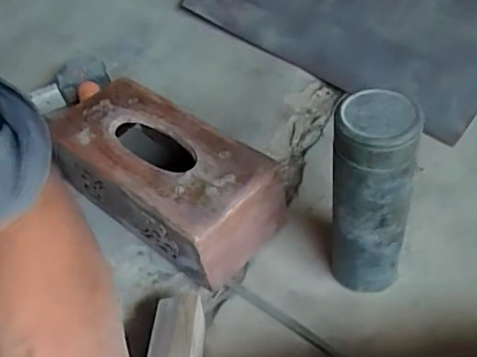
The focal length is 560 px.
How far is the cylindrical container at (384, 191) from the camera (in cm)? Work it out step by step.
Endpoints: (382, 89), (354, 290)
Real span ≈ 18.7 cm
Span in the image = sqrt((382 - 354)^2 + (290 - 89)^2) = 203 px
Distance from the camera = focal length * real span / span in the image = 560 * 18.7 / 203 = 51.6 cm
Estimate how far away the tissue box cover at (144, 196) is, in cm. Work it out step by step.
Endpoints: (65, 109), (255, 254)
Real span ≈ 27.5 cm
Span in the image = sqrt((255 - 65)^2 + (254 - 109)^2) = 239 px
Distance from the camera = focal length * real span / span in the image = 560 * 27.5 / 239 = 64.4 cm
